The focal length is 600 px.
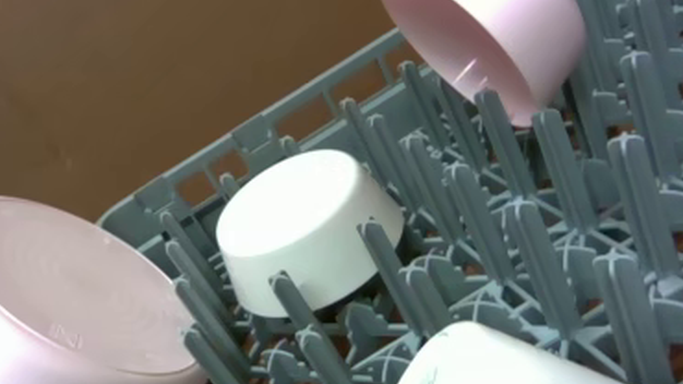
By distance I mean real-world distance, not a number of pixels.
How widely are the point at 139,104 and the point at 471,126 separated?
323mm

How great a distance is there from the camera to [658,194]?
28.3 centimetres

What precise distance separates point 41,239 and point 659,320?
1.014ft

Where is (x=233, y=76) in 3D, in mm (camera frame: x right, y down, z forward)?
(-108, -115, 588)

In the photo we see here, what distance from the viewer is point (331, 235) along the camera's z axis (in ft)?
1.09

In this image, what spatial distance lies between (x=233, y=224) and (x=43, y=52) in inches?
12.02

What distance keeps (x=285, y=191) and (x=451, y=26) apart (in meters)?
0.13

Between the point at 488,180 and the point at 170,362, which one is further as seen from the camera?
the point at 488,180

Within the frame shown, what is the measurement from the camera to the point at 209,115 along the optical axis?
23.49 inches

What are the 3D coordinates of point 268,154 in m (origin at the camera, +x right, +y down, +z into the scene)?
(-0.062, -0.031, 0.496)

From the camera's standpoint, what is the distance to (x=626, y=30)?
19.54 inches

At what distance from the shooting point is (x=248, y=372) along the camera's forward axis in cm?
37.0

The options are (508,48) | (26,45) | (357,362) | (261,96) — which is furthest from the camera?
(261,96)

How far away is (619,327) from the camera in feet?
0.78

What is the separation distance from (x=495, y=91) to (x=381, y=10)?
271 mm

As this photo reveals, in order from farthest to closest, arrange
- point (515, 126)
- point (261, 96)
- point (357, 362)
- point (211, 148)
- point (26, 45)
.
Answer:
point (261, 96) → point (26, 45) → point (211, 148) → point (515, 126) → point (357, 362)

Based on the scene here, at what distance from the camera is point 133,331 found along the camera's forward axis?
303mm

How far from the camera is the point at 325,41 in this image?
23.67 inches

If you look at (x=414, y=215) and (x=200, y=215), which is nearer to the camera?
(x=414, y=215)

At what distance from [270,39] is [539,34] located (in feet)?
1.09

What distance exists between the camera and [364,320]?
0.35m

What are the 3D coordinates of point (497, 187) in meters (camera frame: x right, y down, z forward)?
(0.102, -0.003, 0.424)

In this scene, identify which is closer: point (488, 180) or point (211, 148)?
point (488, 180)
